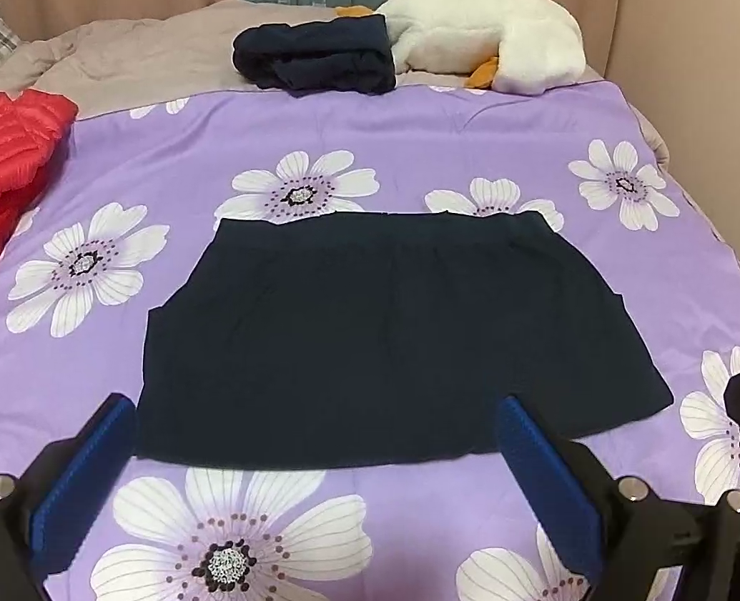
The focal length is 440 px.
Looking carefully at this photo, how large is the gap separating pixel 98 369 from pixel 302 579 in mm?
320

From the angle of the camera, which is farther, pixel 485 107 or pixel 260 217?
pixel 485 107

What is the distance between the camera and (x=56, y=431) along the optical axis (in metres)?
0.367

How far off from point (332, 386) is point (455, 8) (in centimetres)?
79.5

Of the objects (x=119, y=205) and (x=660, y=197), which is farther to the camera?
(x=660, y=197)

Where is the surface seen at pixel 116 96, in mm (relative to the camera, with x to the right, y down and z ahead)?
(-538, -441, 761)

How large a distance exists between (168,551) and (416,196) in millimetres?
571

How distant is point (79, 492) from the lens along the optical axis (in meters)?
0.073

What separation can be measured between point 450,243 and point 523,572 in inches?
15.36

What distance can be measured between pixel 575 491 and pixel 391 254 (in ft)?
1.516

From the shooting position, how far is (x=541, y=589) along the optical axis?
0.303 metres

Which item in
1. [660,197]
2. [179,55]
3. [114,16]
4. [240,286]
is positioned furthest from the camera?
[114,16]

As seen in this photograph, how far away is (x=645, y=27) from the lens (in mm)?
1106

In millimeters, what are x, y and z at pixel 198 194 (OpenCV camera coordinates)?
(-270, -167, 645)

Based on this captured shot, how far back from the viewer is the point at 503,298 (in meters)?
0.505

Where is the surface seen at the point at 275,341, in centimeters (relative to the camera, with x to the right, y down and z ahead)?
(-10.0, 4.5, 46.1)

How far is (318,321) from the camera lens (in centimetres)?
48.1

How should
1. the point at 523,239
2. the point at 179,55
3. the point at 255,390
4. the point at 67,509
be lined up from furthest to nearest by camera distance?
the point at 179,55 → the point at 523,239 → the point at 255,390 → the point at 67,509

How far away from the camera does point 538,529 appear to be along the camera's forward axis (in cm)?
34.3

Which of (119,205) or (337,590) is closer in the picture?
(337,590)

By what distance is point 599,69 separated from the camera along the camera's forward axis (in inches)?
55.31

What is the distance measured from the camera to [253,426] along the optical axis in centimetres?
39.3

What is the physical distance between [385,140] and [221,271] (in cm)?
41.8
